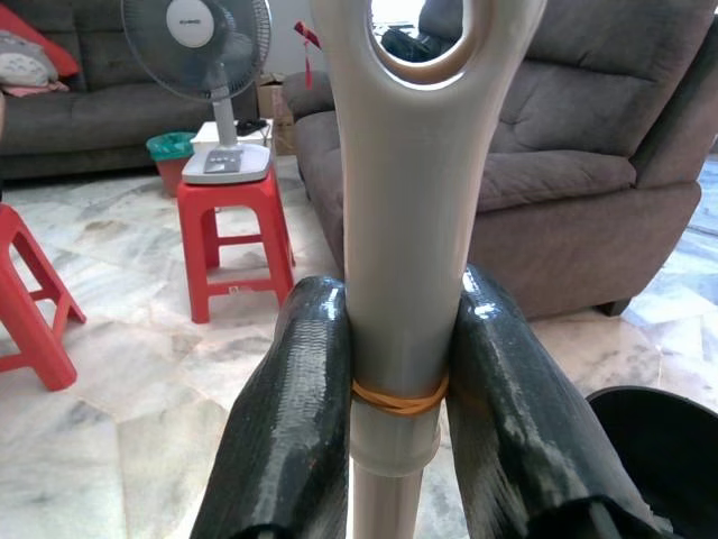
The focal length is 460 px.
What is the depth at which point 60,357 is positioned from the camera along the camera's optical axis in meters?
1.14

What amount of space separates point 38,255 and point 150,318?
13.20 inches

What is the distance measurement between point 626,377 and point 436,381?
1.27 meters

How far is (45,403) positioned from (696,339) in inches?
67.27

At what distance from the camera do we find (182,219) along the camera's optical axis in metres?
1.22

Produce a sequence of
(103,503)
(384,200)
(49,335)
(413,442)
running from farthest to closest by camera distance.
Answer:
(49,335) → (103,503) → (413,442) → (384,200)

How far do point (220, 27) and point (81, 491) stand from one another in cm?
101.7

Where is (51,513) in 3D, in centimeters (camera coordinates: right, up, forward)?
(-60.0, -48.0, 89.1)

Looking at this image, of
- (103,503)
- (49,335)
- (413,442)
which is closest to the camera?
(413,442)

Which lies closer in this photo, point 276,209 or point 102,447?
point 102,447

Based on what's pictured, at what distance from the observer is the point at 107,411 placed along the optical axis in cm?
109.0

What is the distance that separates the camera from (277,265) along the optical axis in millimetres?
1302

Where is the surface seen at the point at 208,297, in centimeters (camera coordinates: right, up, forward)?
(-44.1, -8.7, 132.4)

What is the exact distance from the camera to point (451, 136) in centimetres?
6.2

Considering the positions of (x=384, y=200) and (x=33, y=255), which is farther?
(x=33, y=255)

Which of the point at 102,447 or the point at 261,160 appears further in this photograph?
the point at 261,160

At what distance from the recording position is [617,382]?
1.12 metres

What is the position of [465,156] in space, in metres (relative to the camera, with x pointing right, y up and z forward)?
(0.015, 0.016, 0.065)

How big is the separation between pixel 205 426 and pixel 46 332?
18.06 inches

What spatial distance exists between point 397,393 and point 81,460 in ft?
3.78

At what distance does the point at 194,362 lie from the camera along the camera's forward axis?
48.13 inches

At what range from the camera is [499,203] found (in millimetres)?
914

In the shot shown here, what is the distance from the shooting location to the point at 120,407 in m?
1.10
